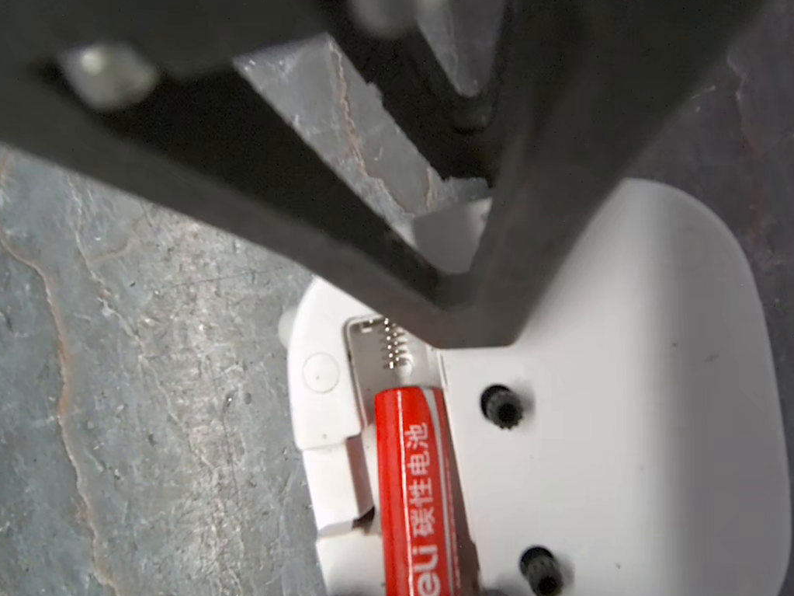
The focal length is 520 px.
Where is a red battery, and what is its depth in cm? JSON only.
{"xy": [418, 494], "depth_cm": 9.7}
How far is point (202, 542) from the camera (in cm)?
14.1
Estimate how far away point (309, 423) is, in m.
0.102
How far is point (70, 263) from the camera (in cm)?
13.9
